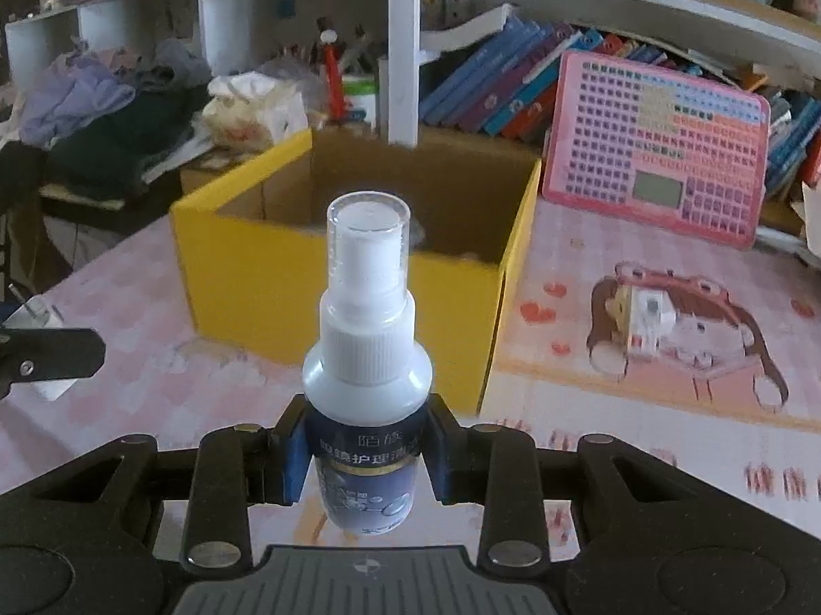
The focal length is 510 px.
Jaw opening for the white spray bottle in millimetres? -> 28 millimetres, roughly.
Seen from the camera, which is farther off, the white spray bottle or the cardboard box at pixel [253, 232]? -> My answer is the cardboard box.
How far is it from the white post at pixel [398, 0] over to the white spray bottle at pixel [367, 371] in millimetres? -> Around 658 millimetres, point to point.
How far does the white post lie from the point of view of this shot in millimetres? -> Approximately 620 millimetres.
